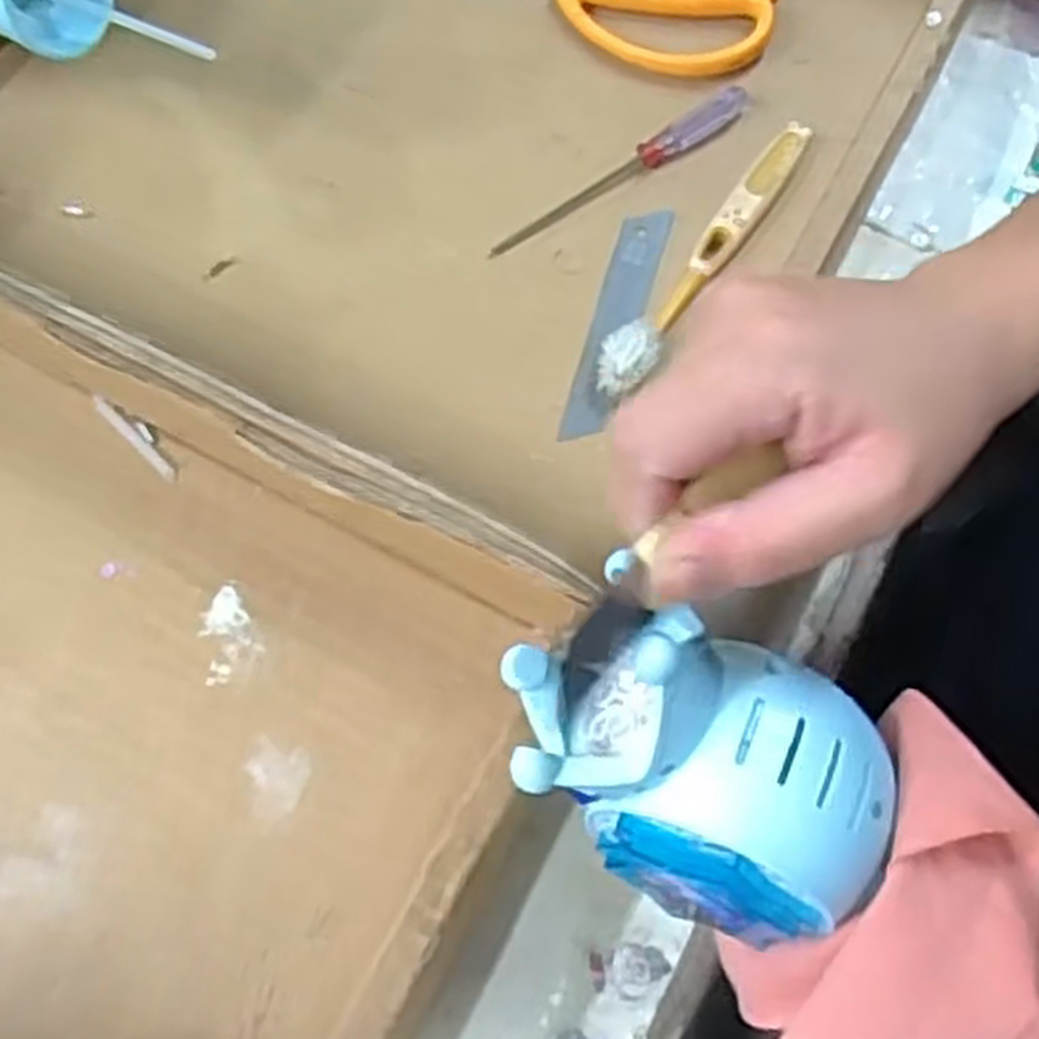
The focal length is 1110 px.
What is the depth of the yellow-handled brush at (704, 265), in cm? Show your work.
Edges: (810, 138), (597, 391)
Actual span parallel to the image plane ≈ 12.4 cm
Span in pixels = √((810 - 597)² + (391 - 138)²) = 331 px
Depth = focal length · actual span / span in pixels = 1110 · 12.4 / 331 = 41.6 cm
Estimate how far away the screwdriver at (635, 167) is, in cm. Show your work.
Edges: (493, 259), (747, 96)
Actual span parallel to the image plane ≈ 11.9 cm
Span in pixels = √((747 - 493)² + (259 - 96)²) = 302 px
Depth = focal length · actual span / span in pixels = 1110 · 11.9 / 302 = 43.7 cm
